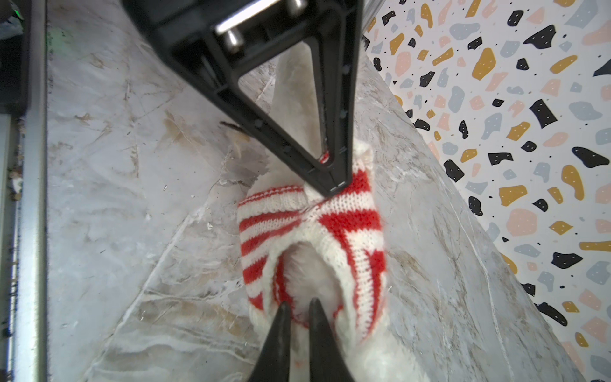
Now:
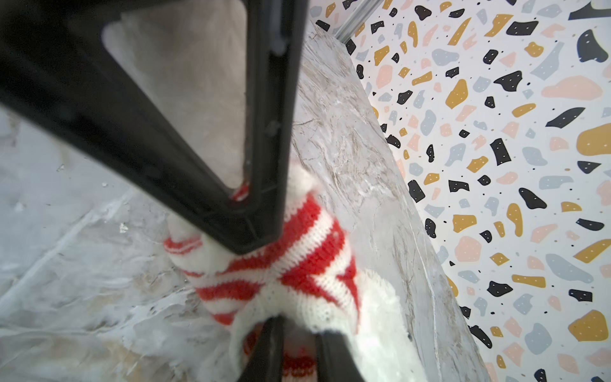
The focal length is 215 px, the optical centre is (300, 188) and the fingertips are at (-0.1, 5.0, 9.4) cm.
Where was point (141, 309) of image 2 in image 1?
[231, 283]
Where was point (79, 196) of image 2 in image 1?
[179, 206]
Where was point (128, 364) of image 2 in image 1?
[229, 321]
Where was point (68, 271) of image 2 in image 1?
[182, 257]
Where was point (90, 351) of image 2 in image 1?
[204, 311]
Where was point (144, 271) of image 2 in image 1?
[228, 256]
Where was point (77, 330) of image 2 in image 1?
[194, 297]
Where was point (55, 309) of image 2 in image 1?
[179, 282]
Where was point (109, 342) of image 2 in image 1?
[215, 306]
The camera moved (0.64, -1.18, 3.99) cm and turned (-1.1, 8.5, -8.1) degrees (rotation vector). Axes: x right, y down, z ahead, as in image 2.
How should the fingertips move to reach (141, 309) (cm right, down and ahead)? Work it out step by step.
Same point in image 1: (231, 283)
Lens distortion: small
With the camera's turn undone = (231, 283) rotated by (1.1, -8.5, 8.1) degrees = (181, 271)
Shift in x = 181 - 141 = 40 px
Pixels from centre = 181 - 300 = -119 px
Depth = (focal length * move right - pixels from centre * move ahead) / shift = (215 * 0.64 - (-119) * 3.99) / 40 = (137.6 - (-474.81)) / 40 = 612.41 / 40 = 15.3 cm
Right of the camera ~ -11.3 cm
Down from the camera ~ 8.1 cm
From the fingertips = (right, down, depth) - fingertips = (-11.3, 8.1, 15.3) - (-0.1, 5.0, 9.4) = (-11.2, 3.1, 5.9) cm
Between the fingers? no
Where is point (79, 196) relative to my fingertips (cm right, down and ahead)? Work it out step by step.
Same point in image 1: (179, 206)
Lens distortion: small
With the camera's turn undone = (179, 206) rotated by (1.1, -8.5, 8.1) degrees = (132, 182)
Shift in x = 132 - 79 = 53 px
Pixels from centre = 132 - 300 = -168 px
Depth = (focal length * move right - pixels from centre * move ahead) / shift = (215 * 0.64 - (-168) * 3.99) / 53 = (137.6 - (-670.32)) / 53 = 807.92 / 53 = 15.2 cm
Right of the camera = (x - centre x) * depth / focal length = (79 - 300) * 15.2 / 215 = -15.6 cm
Down from the camera = (y - centre y) * depth / focal length = (196 - 188) * 15.2 / 215 = 0.6 cm
From the fingertips = (right, down, depth) - fingertips = (-15.6, 0.6, 15.2) - (-0.1, 5.0, 9.4) = (-15.5, -4.4, 5.8) cm
Between the fingers? no
